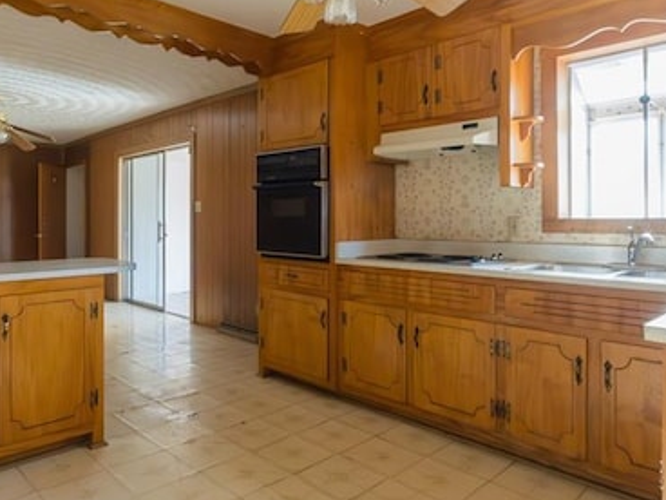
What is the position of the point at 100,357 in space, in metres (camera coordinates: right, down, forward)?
(-1.25, 0.57, 2.64)

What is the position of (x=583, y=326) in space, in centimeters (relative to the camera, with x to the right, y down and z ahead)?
(110, 33, 246)

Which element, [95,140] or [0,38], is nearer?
[0,38]

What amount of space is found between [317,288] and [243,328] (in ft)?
5.99

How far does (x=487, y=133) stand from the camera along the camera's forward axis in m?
2.90

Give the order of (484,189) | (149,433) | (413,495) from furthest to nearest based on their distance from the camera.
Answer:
1. (484,189)
2. (149,433)
3. (413,495)

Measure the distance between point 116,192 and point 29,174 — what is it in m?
2.21

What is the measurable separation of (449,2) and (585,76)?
56.8 inches

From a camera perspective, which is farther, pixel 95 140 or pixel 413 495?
pixel 95 140

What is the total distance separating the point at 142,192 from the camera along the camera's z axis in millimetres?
6857

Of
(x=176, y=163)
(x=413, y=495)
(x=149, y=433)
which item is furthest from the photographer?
(x=176, y=163)

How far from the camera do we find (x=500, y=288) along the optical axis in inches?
106

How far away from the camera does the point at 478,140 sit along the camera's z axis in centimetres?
291

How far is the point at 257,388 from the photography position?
3.66 metres

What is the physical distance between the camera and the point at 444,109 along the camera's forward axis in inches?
123

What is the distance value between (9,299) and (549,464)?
268 cm

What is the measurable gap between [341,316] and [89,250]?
5.84 m

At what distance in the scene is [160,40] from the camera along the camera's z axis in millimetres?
2941

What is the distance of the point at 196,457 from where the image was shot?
8.55 ft

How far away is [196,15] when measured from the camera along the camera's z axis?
3.07 metres

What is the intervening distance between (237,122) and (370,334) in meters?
2.80

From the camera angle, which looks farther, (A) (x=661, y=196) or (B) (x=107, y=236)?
(B) (x=107, y=236)

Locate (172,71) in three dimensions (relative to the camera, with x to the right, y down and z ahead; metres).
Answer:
(-1.45, -1.61, 4.32)
